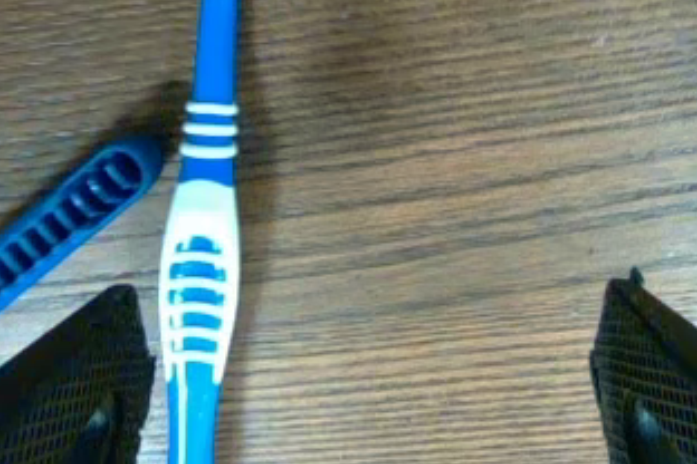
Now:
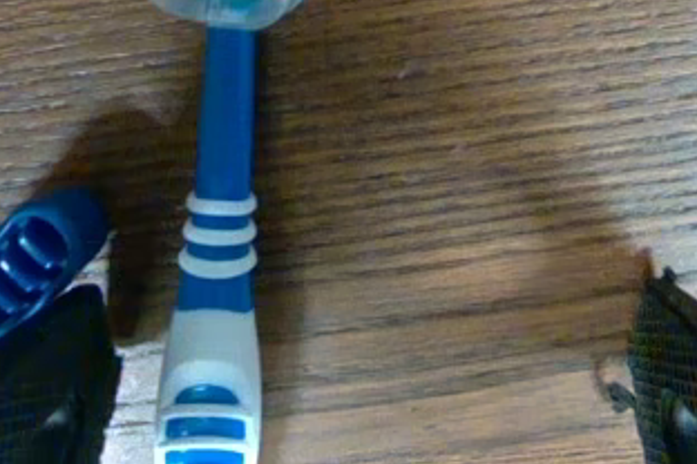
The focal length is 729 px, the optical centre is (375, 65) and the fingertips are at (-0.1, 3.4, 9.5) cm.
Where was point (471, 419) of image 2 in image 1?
[401, 285]
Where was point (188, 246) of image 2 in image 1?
[186, 137]
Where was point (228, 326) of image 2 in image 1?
[215, 194]
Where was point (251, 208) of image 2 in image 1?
[234, 112]
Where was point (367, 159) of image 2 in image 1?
[319, 80]
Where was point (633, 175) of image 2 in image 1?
[516, 92]
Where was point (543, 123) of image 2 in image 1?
[448, 53]
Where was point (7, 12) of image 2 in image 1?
out of view
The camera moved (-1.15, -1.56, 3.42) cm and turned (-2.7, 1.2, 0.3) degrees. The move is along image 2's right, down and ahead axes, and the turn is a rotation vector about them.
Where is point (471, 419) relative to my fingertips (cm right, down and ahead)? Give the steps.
Same point in image 1: (401, 285)
Lens distortion: small
With the camera's turn undone = (401, 285) rotated by (2.7, -1.2, -0.3) degrees = (387, 248)
Parallax in y = 248 - 419 = -171 px
Pixels from centre = 248 - 65 = 183 px
Depth = (focal length × move down - pixels from centre × move ahead) / parallax = (729 × (-1.56) - 183 × 3.42) / (-171) = (-1137.24 - 625.86) / (-171) = -1763.1 / (-171) = 10.3 cm
Right of the camera = (x - centre x) × depth / focal length = (471 - 375) × 10.3 / 729 = 1.4 cm
Down from the camera = (y - centre y) × depth / focal length = (419 - 65) × 10.3 / 729 = 5.0 cm
From the fingertips = (right, down, depth) - fingertips = (1.4, 5.0, 10.3) - (-0.1, 3.4, 9.5) = (1.5, 1.6, 0.8) cm
Between the fingers? no
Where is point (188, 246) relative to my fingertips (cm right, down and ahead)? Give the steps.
Same point in image 1: (186, 137)
Lens distortion: small
With the camera's turn undone = (186, 137) rotated by (2.7, -1.2, -0.3) degrees = (171, 104)
Parallax in y = 104 - 246 = -142 px
Pixels from centre = 104 - 65 = 39 px
Depth = (focal length × move down - pixels from centre × move ahead) / parallax = (729 × (-1.56) - 39 × 3.42) / (-142) = (-1137.24 - 133.38) / (-142) = -1270.62 / (-142) = 8.9 cm
Right of the camera = (x - centre x) × depth / focal length = (188 - 375) × 8.9 / 729 = -2.3 cm
Down from the camera = (y - centre y) × depth / focal length = (246 - 65) × 8.9 / 729 = 2.2 cm
From the fingertips = (right, down, depth) - fingertips = (-2.3, 2.2, 8.9) - (-0.1, 3.4, 9.5) = (-2.2, -1.2, -0.6) cm
Between the fingers? maybe
